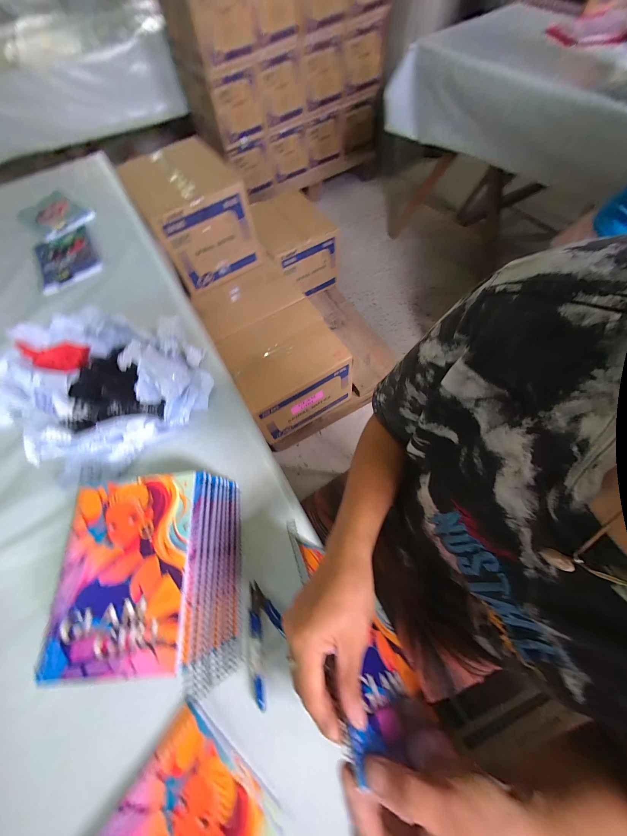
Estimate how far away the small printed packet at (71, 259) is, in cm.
71.0
